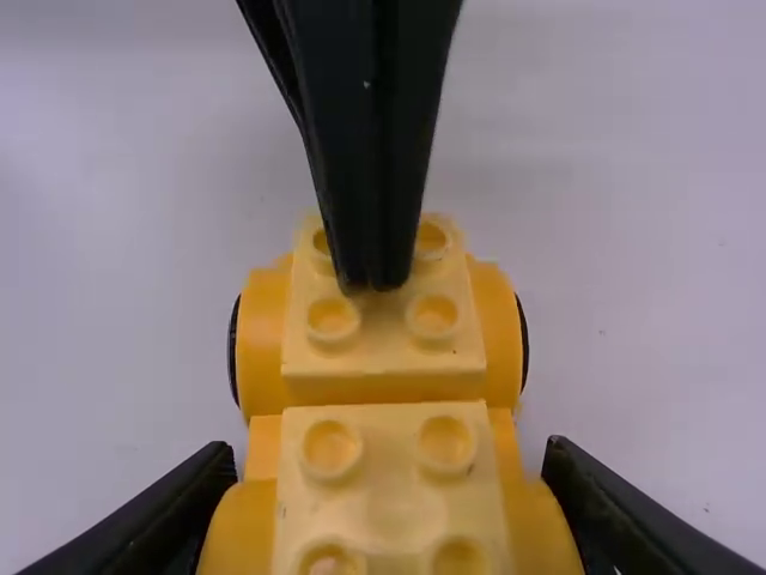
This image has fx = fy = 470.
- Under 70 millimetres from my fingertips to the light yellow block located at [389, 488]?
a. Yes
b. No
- a.
